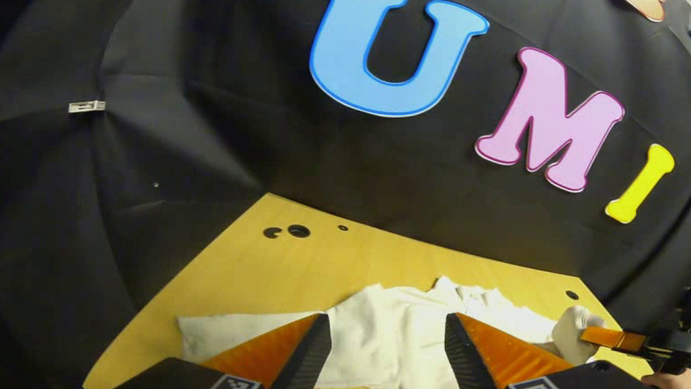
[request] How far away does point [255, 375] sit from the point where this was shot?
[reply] 8.8 centimeters
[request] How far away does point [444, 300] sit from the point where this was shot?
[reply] 53.5 centimeters
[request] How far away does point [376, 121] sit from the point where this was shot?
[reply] 60.5 centimeters
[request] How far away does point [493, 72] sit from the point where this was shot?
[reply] 49.3 centimeters
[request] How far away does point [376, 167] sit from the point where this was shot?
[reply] 67.6 centimeters
